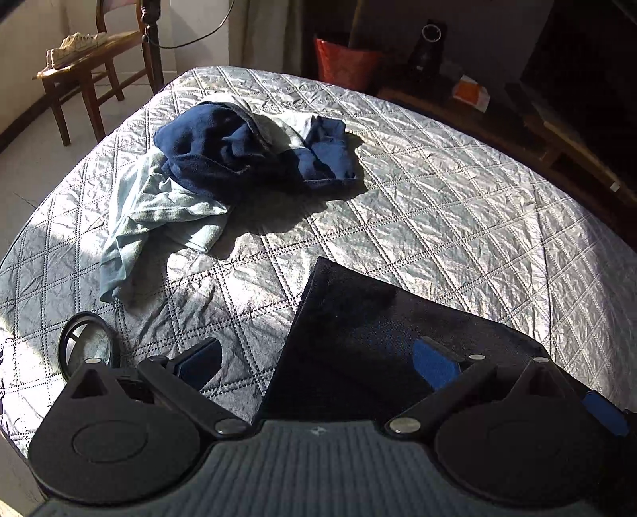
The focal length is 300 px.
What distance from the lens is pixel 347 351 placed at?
8.74 inches

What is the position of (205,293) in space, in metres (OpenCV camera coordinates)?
(-0.094, 0.021, 0.236)

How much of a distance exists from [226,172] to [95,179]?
0.213m

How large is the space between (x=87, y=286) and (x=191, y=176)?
149mm

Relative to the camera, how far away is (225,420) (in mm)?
63

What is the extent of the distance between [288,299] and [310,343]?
1.76 inches

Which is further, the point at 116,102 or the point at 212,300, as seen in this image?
the point at 116,102

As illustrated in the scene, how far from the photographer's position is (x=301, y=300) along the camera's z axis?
24.1 cm

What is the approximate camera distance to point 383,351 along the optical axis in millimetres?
225

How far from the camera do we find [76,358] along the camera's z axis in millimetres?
186

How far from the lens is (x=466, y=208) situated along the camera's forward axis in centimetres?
33.7

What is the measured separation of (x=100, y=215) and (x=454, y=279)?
1.271 ft

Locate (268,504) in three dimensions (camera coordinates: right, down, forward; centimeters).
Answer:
(-0.8, 4.0, 3.8)

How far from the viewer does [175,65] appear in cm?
87.6

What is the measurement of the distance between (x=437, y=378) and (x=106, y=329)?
24.3 cm

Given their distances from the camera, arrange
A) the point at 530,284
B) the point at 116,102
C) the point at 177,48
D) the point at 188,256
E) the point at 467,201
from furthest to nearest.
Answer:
the point at 116,102 → the point at 177,48 → the point at 467,201 → the point at 530,284 → the point at 188,256

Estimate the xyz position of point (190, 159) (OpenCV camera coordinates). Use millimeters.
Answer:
(-114, -98, 237)

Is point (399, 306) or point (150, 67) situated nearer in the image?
point (399, 306)

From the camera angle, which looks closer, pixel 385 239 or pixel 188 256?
pixel 188 256

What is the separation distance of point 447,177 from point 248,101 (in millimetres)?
315

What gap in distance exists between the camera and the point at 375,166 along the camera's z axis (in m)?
0.350

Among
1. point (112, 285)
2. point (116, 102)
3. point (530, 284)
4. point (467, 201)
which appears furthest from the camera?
point (116, 102)

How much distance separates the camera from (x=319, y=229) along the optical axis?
0.288m
